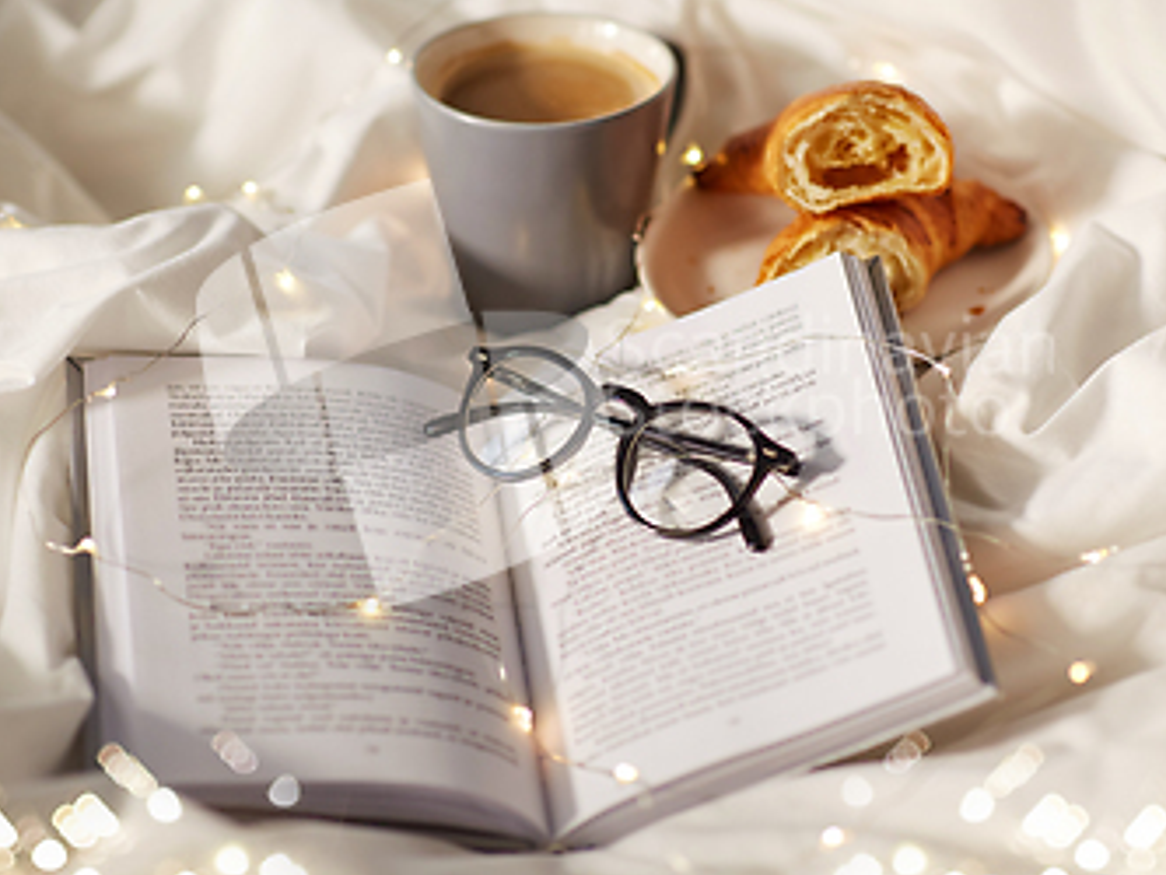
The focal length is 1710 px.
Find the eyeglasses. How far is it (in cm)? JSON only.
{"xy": [649, 449], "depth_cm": 63.9}
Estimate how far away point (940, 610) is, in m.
0.567
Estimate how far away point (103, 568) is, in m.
0.602
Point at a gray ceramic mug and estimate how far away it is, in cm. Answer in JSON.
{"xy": [544, 152], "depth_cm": 70.0}
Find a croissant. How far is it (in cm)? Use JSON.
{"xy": [901, 236], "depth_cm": 68.6}
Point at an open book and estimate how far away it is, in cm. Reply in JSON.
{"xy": [526, 586], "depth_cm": 62.3}
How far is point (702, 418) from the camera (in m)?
0.644
